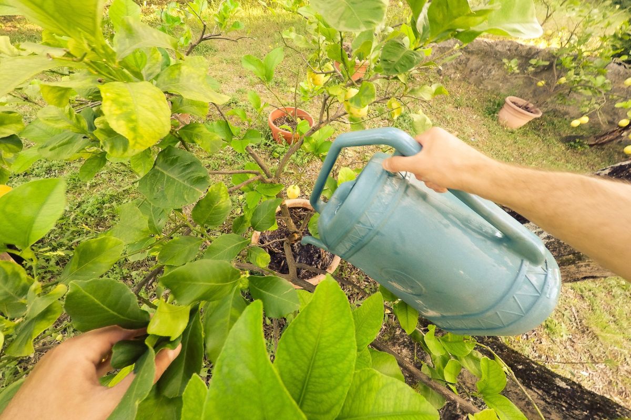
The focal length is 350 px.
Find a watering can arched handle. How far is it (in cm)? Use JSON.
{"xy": [468, 199], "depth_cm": 46.2}
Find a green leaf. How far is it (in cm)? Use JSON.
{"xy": [185, 359], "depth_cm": 42.3}
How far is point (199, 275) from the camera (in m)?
0.438
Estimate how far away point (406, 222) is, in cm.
48.4
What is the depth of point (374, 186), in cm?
49.6
